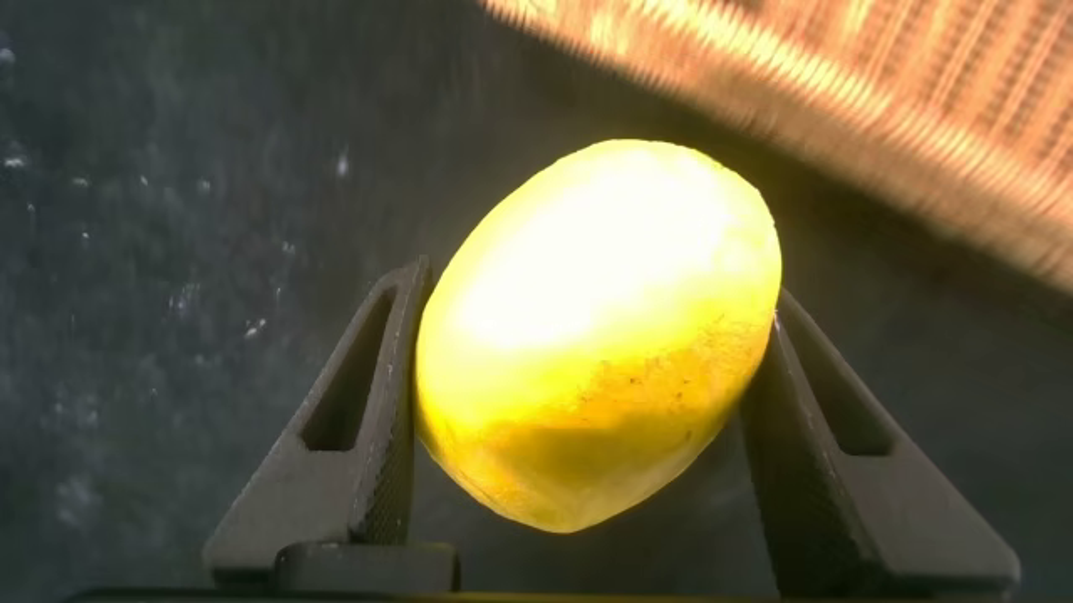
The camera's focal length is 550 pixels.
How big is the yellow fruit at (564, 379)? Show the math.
True span ≈ 7.7 cm
Opposite edges: (491, 506), (697, 153)
Span in the image = sqrt((697 - 491)^2 + (506 - 153)^2) = 409 px
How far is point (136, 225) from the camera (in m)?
0.204
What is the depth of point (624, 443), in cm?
9.0
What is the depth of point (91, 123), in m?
0.195
